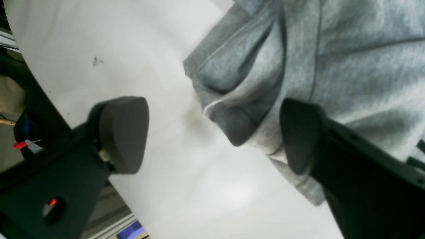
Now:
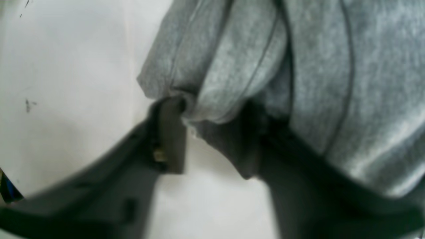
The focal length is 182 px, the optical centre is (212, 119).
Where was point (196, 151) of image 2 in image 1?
[208, 124]
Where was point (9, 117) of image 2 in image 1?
[76, 65]
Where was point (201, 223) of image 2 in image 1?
[197, 175]
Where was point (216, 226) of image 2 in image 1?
[207, 180]
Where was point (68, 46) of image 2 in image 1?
[137, 27]
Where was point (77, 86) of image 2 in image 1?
[135, 57]
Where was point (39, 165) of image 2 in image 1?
[89, 106]
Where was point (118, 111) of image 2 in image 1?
[161, 82]
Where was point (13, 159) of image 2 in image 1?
[70, 97]
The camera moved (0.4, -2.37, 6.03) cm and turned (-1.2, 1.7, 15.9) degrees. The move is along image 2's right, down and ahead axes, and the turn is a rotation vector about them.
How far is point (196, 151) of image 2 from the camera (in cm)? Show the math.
In image 1: (208, 124)
Lens distortion: small
With the camera's turn undone = (208, 124) rotated by (1.2, -1.7, -15.9) degrees = (204, 122)
Parallax in y = 122 - 151 = -29 px
Pixels from centre = 122 - 119 = 3 px
Depth = (focal length * move down - pixels from centre * move ahead) / parallax = (182 * (-2.37) - 3 * 6.03) / (-29) = (-431.34 - 18.09) / (-29) = -449.43 / (-29) = 15.5 cm
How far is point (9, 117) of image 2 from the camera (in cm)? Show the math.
In image 1: (76, 65)
Lens distortion: too large to triangulate
Depth by eye ~ 19.9 cm
